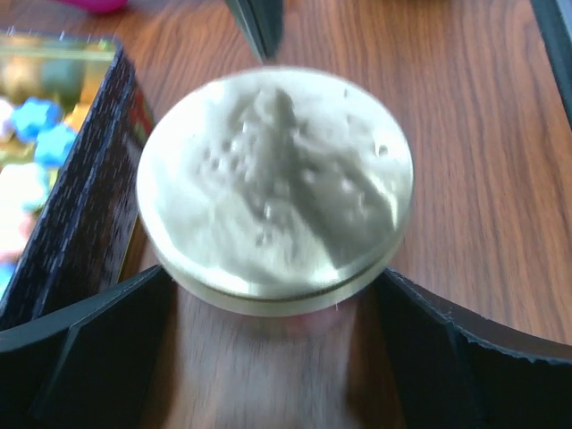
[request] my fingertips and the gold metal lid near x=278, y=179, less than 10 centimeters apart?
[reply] yes
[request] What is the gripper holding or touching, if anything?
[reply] It appears to be holding a round object with a shiny metallic top.
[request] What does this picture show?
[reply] A close-up of a round object with a shiny, pale gold top between dark gripper fingers above a brown wood-grain surface, with a dark-edged container of colourful pieces to the left.
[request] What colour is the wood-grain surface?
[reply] It is brown.
